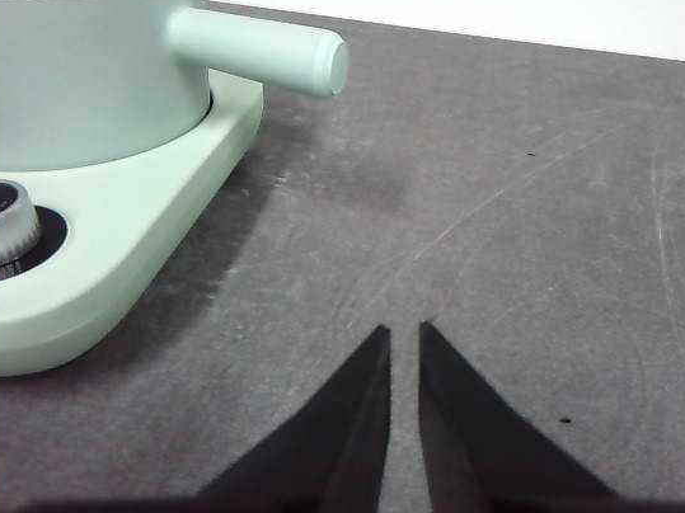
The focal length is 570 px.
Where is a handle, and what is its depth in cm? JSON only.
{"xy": [259, 48], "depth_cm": 26.8}
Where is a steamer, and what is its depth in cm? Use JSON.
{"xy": [89, 70], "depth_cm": 25.4}
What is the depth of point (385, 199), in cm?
38.0
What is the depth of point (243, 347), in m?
0.265
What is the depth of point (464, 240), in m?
0.350
